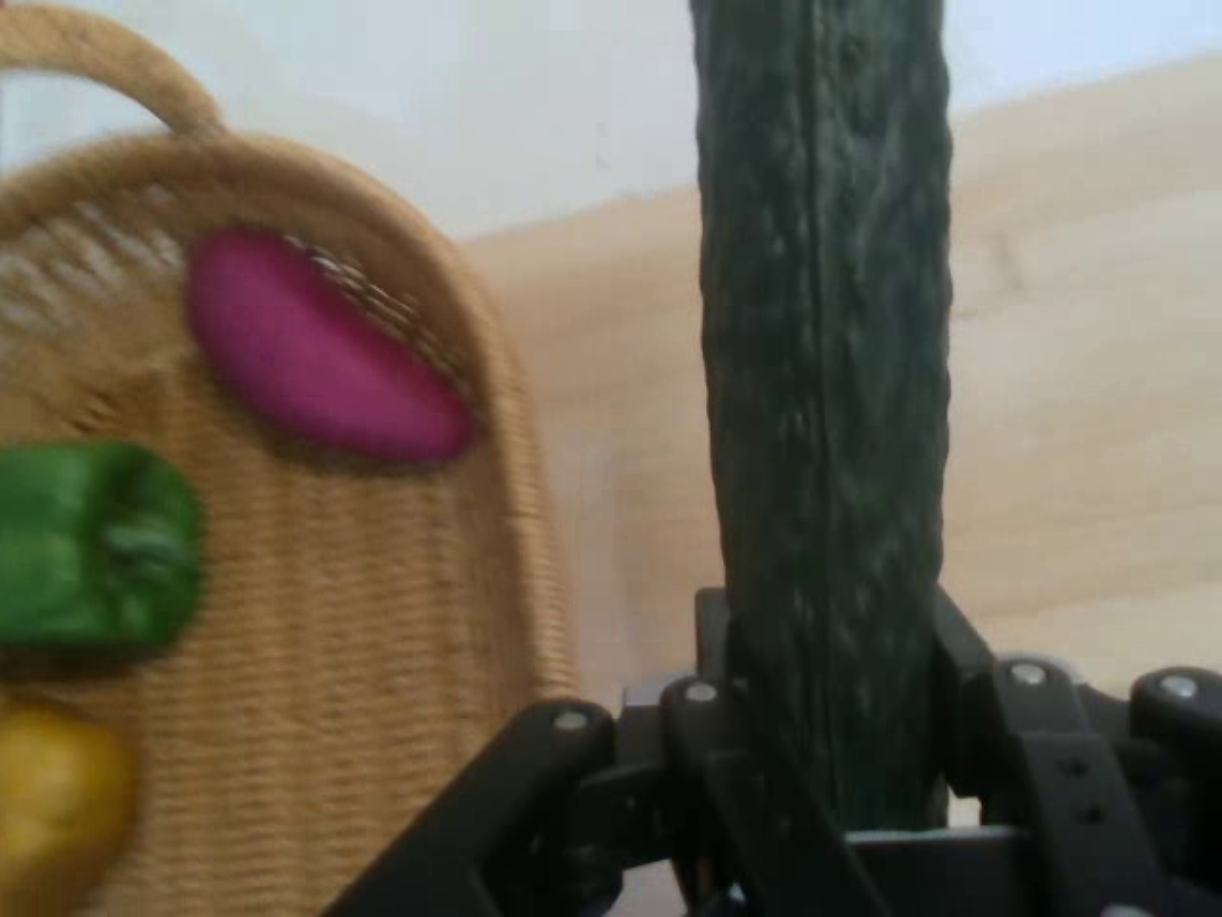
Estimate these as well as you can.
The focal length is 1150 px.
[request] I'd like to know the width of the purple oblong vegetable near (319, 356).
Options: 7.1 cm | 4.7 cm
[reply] 4.7 cm
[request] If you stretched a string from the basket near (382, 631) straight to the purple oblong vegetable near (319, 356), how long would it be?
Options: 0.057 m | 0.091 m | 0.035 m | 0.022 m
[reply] 0.091 m
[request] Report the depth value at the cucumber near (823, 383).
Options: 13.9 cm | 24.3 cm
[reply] 13.9 cm
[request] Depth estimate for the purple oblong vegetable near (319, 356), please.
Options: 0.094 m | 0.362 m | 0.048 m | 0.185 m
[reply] 0.362 m
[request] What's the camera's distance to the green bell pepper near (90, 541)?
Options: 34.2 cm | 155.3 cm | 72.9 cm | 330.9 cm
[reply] 34.2 cm
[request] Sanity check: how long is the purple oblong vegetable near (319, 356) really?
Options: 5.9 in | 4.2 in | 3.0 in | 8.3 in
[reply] 4.2 in
